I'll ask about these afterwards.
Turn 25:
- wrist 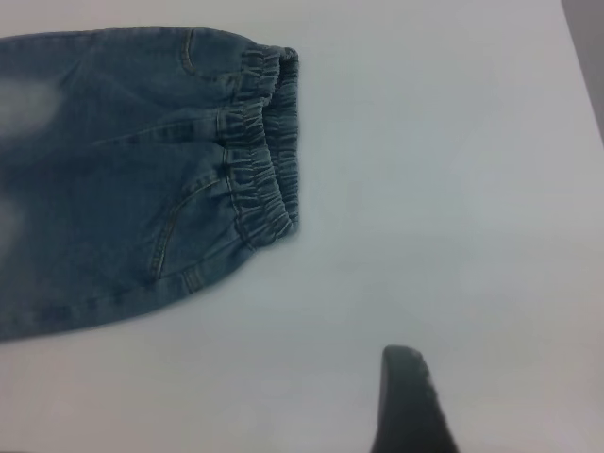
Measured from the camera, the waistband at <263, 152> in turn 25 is 530 millimeters away.
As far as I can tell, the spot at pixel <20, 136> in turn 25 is 582 millimeters from the camera.
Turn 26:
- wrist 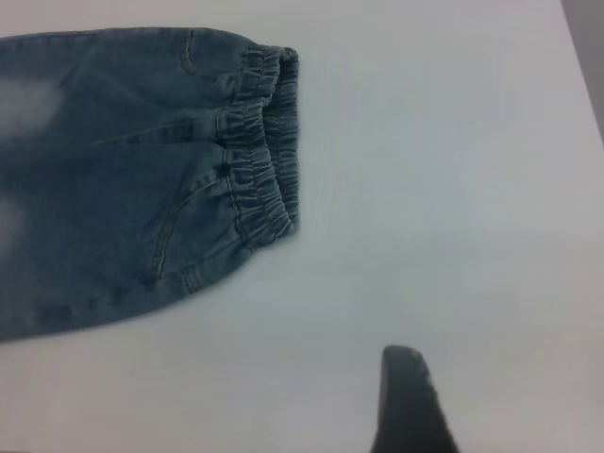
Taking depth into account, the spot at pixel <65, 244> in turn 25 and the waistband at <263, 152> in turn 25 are 193 millimeters apart.
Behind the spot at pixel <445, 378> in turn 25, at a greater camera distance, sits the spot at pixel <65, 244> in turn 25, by 99 millimeters.
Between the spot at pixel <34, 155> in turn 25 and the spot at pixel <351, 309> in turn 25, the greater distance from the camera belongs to the spot at pixel <34, 155> in turn 25.
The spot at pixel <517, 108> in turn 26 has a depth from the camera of 536 millimeters.
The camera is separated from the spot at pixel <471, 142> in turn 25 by 521 millimeters.
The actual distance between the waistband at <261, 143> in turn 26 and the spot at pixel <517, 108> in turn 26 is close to 240 millimeters.
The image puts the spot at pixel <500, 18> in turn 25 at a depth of 605 millimeters.
